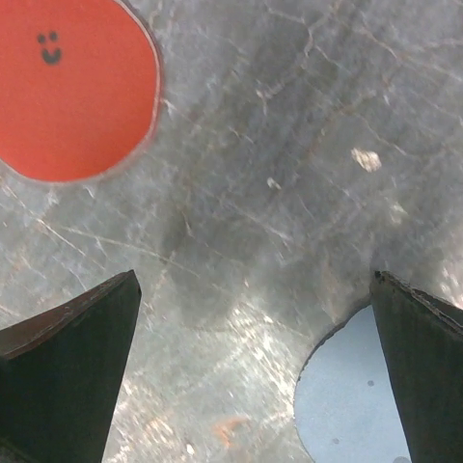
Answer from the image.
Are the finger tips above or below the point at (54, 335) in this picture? Above.
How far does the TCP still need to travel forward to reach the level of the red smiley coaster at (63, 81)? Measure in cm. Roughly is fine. ~7 centimeters.
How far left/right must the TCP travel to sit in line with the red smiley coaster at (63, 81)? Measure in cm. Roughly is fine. 7 centimeters left.
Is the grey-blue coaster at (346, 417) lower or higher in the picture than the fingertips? Lower.
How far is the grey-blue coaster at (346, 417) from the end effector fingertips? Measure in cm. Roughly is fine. ~7 centimeters.
